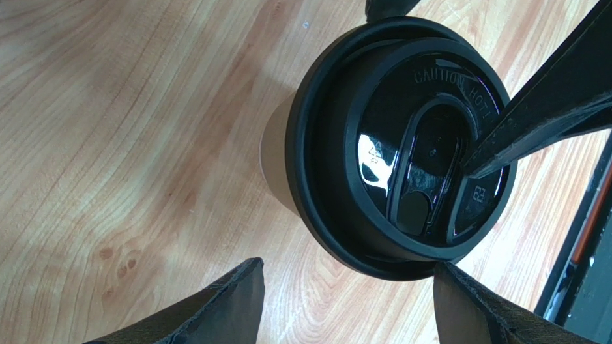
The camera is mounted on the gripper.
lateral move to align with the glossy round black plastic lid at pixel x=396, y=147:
Right: 1.4 centimetres
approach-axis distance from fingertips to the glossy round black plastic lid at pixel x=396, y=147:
1.6 centimetres
